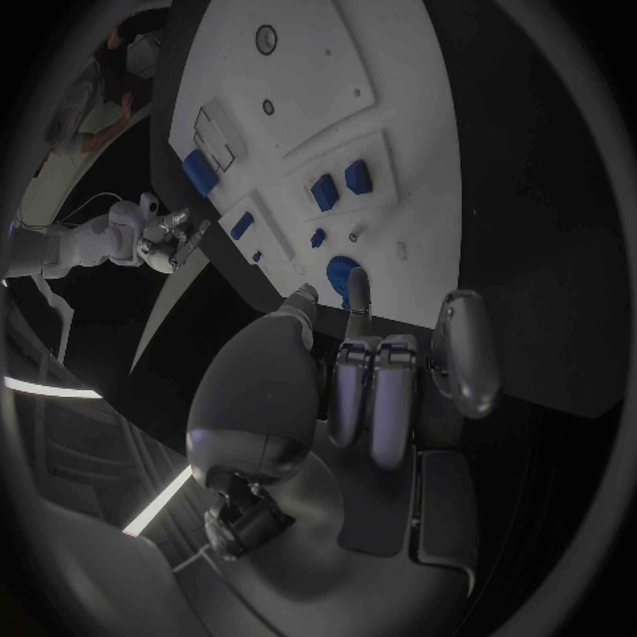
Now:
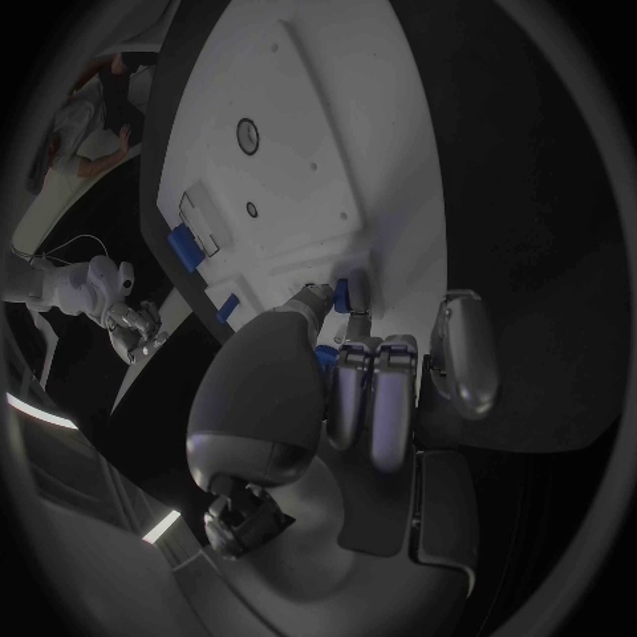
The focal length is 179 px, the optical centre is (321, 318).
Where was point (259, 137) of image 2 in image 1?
[277, 38]
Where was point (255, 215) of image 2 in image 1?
[271, 112]
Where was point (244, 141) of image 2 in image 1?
[262, 45]
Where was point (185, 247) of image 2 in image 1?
[198, 171]
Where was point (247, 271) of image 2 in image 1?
[261, 182]
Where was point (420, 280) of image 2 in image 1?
[434, 158]
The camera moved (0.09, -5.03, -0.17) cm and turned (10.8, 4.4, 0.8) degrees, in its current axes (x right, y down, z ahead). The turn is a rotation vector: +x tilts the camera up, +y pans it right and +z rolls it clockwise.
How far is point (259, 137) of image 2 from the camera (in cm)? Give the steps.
In image 1: (277, 38)
Lens distortion: too large to triangulate
Depth by eye: about 9.1 cm
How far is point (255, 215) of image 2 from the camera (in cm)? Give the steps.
In image 1: (271, 112)
Lens distortion: too large to triangulate
Depth by eye: about 13.7 cm
